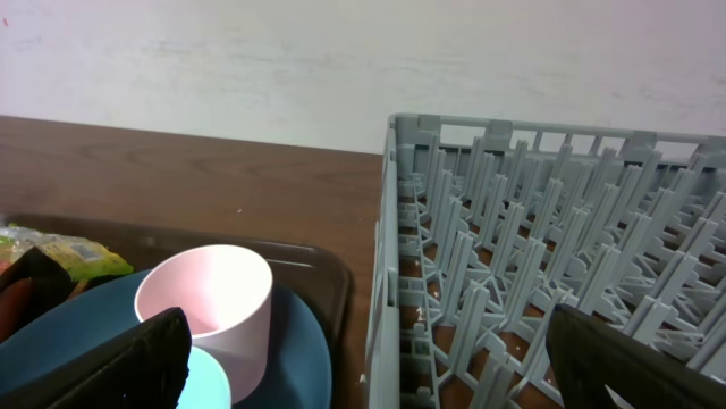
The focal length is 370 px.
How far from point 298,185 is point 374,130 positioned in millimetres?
165

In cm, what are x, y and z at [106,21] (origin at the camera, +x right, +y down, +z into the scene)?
(-40.0, -28.6, 57.4)

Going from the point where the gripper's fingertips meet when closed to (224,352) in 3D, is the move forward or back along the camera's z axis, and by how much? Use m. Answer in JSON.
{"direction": "forward", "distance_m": 0.101}

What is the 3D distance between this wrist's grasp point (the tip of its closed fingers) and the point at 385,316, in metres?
0.093

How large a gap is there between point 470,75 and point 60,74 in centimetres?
68.5

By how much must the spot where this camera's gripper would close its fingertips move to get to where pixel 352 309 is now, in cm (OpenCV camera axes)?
(-0.6, 5.8, 22.6)

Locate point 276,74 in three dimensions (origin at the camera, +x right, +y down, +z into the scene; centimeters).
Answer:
(-13.0, -20.0, 57.3)

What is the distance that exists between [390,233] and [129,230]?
0.996 ft

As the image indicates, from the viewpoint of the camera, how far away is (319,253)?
0.367 meters

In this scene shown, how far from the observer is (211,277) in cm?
24.4

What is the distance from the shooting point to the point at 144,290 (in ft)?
0.687

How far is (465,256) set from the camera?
10.91 inches

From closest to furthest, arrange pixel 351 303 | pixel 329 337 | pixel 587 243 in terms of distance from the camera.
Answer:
pixel 329 337 → pixel 351 303 → pixel 587 243

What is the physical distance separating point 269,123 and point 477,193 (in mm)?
355

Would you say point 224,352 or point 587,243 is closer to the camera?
point 224,352

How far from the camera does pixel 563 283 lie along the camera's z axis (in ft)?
1.130

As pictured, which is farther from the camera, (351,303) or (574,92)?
(574,92)

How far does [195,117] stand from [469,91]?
452 mm

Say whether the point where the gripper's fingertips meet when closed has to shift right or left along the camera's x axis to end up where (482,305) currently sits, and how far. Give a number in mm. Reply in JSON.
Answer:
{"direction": "right", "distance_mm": 76}

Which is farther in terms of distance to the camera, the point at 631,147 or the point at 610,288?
the point at 631,147

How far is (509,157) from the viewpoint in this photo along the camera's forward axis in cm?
47.6

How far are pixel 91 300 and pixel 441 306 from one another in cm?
26.0

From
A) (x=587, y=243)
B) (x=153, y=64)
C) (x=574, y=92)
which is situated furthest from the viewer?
(x=153, y=64)

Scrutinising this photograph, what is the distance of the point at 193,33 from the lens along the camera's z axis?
56.3 cm

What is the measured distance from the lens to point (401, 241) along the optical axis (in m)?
0.387

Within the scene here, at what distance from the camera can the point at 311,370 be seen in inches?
9.40

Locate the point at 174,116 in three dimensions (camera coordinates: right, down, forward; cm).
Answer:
(-32.2, -15.0, 63.5)
